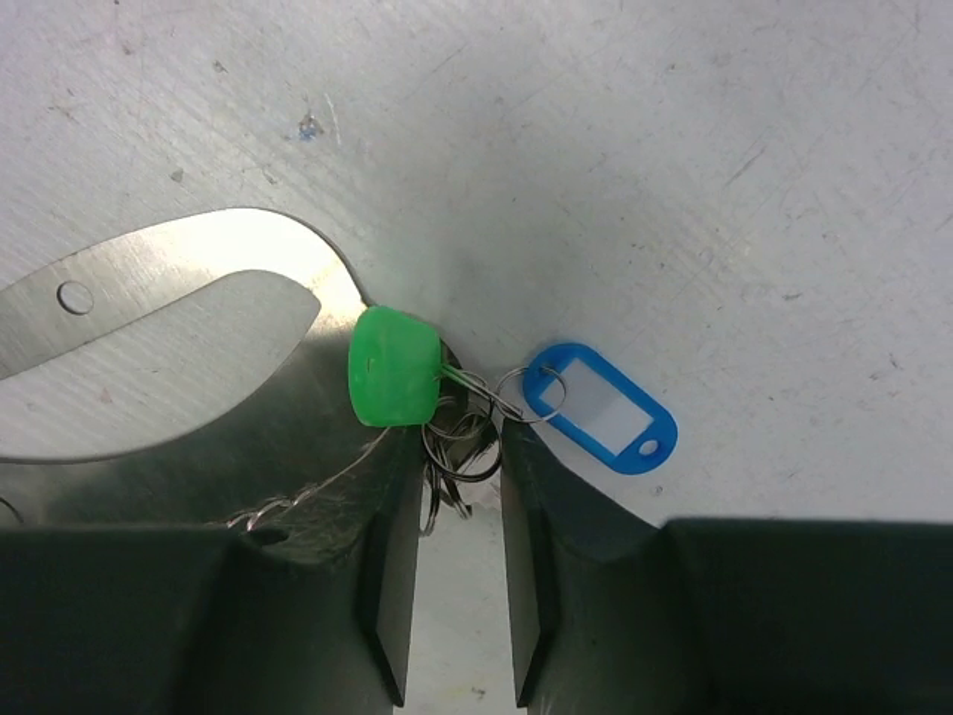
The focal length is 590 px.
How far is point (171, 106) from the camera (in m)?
0.12
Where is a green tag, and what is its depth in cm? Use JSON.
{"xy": [395, 356], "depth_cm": 13.6}
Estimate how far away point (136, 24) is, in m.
0.11
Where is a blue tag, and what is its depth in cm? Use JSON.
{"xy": [649, 447], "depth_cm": 16.1}
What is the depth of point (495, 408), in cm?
15.2
